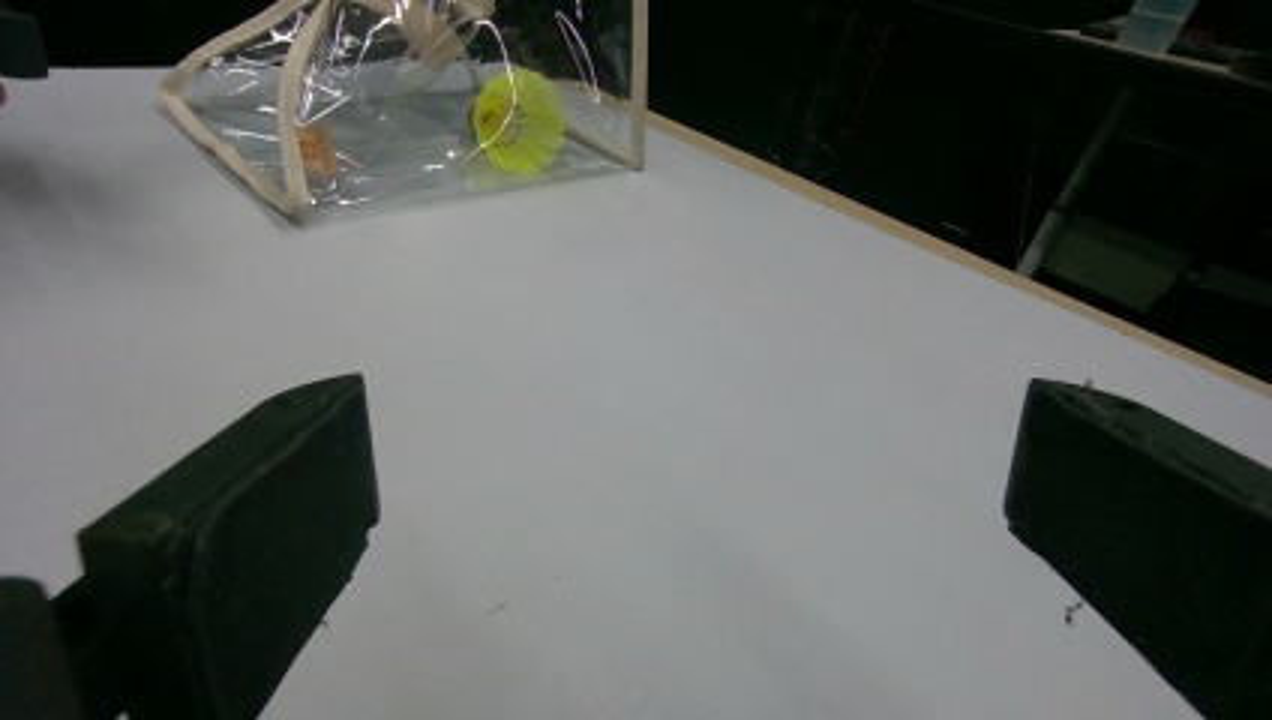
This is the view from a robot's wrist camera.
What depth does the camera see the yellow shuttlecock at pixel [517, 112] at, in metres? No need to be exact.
0.45 metres.
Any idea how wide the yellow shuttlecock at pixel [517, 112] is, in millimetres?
60 millimetres.
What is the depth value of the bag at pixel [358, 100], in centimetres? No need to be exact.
44 centimetres.
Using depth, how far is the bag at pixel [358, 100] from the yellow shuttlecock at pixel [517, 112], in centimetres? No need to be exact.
11 centimetres.
